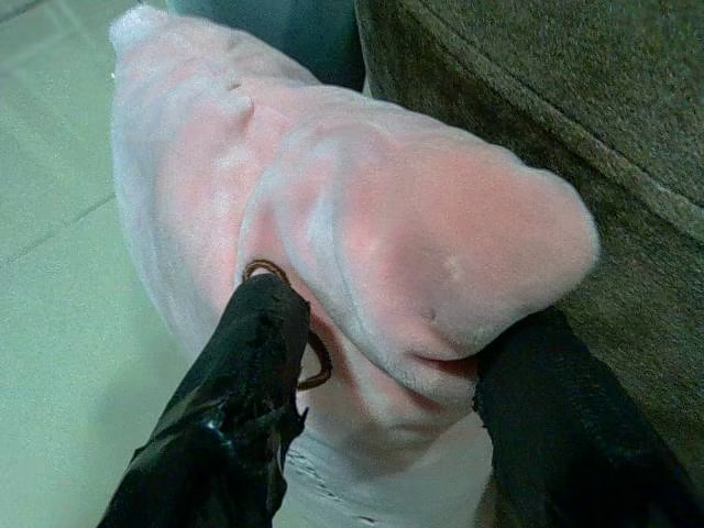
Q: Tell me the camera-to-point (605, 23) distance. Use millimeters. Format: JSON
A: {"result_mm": 104}
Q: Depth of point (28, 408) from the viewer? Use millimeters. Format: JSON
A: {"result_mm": 501}
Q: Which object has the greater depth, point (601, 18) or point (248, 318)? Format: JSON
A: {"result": "point (601, 18)"}
